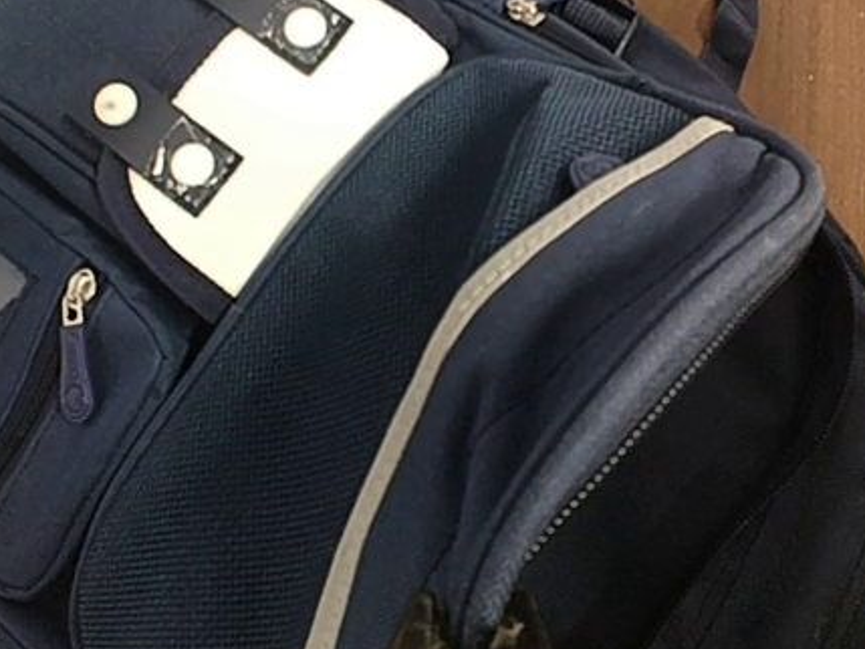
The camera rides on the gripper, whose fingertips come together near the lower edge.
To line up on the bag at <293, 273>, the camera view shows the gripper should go up.
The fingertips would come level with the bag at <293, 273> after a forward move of 105 mm.
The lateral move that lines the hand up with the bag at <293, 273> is 48 mm left.
